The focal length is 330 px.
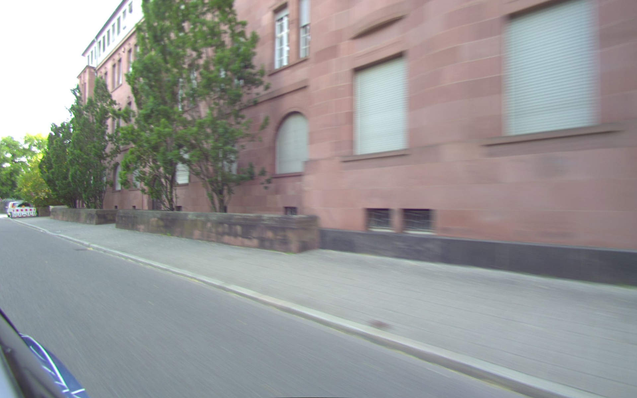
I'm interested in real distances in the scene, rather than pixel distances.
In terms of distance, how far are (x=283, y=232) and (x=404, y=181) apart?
3.44 metres

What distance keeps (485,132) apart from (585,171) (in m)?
1.74

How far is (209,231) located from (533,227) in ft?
31.4

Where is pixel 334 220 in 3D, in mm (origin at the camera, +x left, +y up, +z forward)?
(-554, -579, 8857)

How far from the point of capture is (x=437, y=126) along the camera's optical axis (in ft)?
23.0

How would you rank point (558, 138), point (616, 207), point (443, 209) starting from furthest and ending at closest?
point (443, 209), point (558, 138), point (616, 207)

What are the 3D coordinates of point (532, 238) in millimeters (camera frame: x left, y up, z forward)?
(-3818, -694, 5761)

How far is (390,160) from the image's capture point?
7.76 meters

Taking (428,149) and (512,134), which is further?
(428,149)

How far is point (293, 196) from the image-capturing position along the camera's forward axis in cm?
1296

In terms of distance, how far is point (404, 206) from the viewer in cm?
744

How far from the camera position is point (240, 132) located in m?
11.8

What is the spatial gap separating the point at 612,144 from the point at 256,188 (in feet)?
39.1

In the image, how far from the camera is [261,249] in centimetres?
949

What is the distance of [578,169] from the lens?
17.4ft

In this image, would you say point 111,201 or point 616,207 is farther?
point 111,201

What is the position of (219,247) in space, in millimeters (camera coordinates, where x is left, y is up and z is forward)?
(2985, -1548, 10536)

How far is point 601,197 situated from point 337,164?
17.6 feet

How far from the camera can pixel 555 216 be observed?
5.55 meters

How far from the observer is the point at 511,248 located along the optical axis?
19.3 feet

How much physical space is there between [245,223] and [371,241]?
414 centimetres

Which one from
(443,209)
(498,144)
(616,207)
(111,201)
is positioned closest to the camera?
(616,207)
